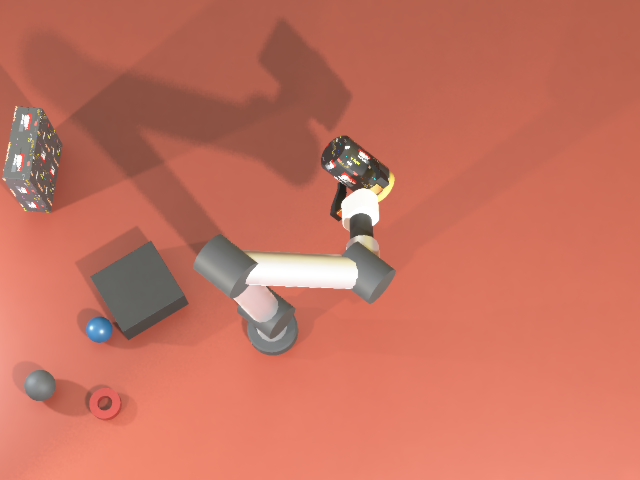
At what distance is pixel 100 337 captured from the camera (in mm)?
3619

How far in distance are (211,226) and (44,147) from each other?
0.400 metres

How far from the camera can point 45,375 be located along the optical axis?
358.6cm

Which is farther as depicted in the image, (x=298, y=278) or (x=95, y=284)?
(x=95, y=284)

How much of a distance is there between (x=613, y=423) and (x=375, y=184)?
733 mm

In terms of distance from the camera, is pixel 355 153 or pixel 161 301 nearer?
pixel 355 153

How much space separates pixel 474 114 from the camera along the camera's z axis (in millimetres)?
3775

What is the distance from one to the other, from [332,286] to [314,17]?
93.6 cm

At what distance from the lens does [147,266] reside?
11.941ft

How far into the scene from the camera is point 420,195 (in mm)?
3721

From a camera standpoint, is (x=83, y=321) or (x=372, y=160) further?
(x=83, y=321)

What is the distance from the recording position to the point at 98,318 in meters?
3.628

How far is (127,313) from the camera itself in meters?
3.608

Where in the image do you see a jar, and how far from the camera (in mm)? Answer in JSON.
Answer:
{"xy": [353, 165], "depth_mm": 3359}

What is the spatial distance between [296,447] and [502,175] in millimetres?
749

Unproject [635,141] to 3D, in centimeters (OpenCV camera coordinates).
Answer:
(69.3, -21.6, 372.8)

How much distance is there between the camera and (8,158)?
141.43 inches

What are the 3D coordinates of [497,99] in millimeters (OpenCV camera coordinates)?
(395, -313, 3783)
